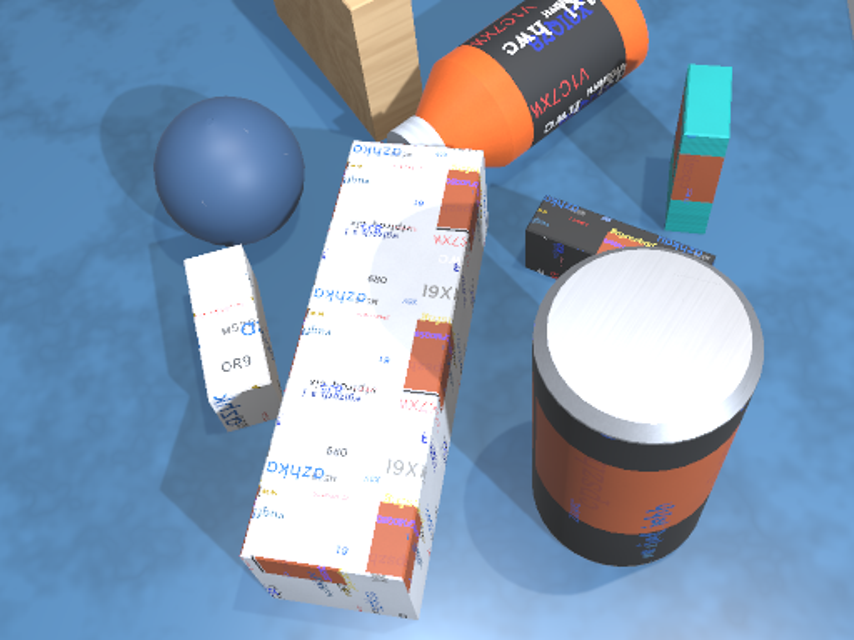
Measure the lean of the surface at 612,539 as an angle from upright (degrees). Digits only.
0

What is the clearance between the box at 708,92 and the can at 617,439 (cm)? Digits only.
9.3

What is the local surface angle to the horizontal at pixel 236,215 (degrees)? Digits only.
76

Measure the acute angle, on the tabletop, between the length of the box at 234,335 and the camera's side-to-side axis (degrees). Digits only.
75

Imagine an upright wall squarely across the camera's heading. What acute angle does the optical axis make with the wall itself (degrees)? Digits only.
31

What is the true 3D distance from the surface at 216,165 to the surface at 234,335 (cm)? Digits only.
7.2

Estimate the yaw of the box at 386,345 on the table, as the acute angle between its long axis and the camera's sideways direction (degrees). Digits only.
80

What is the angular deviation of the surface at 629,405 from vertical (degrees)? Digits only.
90

